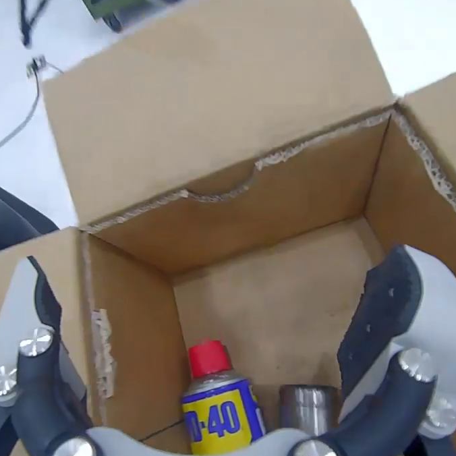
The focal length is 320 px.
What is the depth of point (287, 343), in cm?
30.9
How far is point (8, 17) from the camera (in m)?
1.888
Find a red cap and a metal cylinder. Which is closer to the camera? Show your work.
Red cap: at (207, 357), depth ≈ 27.8 cm
Metal cylinder: at (309, 409), depth ≈ 25.0 cm
Depths: 25.0 < 27.8
Closer: metal cylinder
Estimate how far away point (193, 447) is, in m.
0.255
